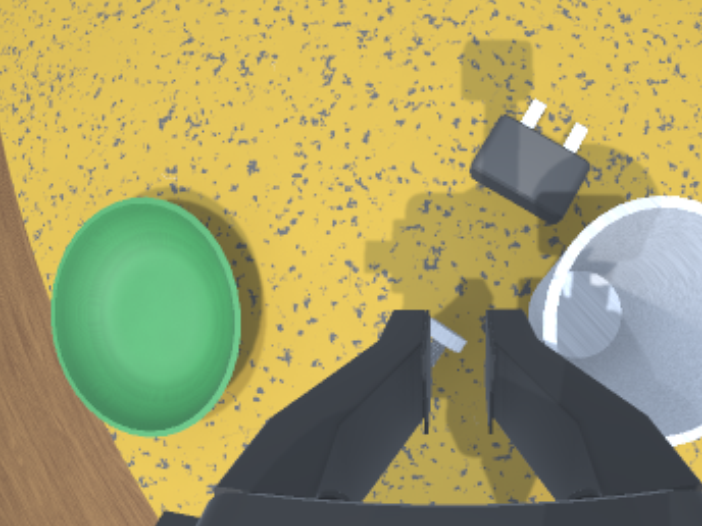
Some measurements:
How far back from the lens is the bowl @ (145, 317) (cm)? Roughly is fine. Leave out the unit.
26
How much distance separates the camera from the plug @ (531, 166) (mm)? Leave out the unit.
212
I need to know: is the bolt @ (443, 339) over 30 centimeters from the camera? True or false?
false
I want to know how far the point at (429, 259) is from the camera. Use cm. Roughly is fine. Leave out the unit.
24
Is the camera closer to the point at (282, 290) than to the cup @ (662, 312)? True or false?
false
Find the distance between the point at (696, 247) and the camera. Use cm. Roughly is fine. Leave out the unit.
13
